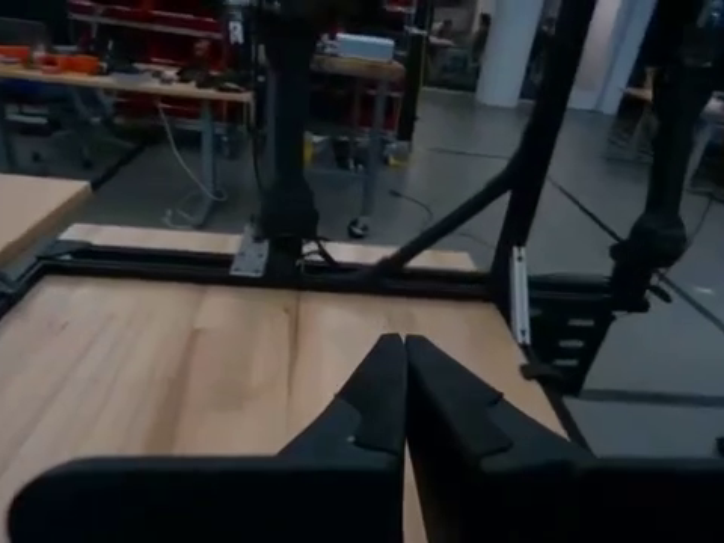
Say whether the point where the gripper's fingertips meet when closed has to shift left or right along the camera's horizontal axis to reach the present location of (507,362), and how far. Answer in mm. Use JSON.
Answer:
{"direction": "right", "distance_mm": 197}

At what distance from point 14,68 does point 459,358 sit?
3304mm

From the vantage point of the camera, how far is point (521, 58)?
547.1cm

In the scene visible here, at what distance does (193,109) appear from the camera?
3948mm

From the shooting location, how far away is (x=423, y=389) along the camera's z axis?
8.5 centimetres

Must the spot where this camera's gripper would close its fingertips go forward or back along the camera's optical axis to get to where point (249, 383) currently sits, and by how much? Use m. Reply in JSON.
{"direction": "forward", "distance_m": 0.490}

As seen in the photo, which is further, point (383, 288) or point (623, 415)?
point (623, 415)

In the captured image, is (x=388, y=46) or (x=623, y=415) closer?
(x=623, y=415)

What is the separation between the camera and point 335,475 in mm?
35

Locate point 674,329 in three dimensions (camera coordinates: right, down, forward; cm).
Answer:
(156.7, 29.1, 241.4)

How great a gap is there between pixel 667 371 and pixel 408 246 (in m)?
1.87

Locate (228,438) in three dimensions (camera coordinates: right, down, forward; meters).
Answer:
(-0.143, 0.179, 0.522)

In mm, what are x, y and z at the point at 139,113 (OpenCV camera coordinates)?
(-1866, -1322, 4099)

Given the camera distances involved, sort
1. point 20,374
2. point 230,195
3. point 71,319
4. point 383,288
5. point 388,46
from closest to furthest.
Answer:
point 20,374 < point 71,319 < point 383,288 < point 388,46 < point 230,195

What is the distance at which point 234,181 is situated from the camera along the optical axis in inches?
142.96

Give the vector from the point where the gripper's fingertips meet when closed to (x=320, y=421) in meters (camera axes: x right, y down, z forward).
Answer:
(-0.017, 0.001, -0.042)

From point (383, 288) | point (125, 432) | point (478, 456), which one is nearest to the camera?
point (478, 456)

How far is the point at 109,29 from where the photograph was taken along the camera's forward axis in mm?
3755

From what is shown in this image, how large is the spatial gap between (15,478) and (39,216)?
62.1cm

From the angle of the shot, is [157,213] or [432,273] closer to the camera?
[432,273]

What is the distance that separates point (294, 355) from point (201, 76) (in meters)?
2.90

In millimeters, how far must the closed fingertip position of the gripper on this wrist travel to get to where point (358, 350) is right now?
579

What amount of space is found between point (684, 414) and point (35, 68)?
12.415 ft

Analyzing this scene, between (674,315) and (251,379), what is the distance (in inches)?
103.62

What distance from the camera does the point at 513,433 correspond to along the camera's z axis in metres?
0.06

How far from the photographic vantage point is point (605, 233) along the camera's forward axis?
3.32 metres

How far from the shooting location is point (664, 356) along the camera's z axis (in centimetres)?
218.8
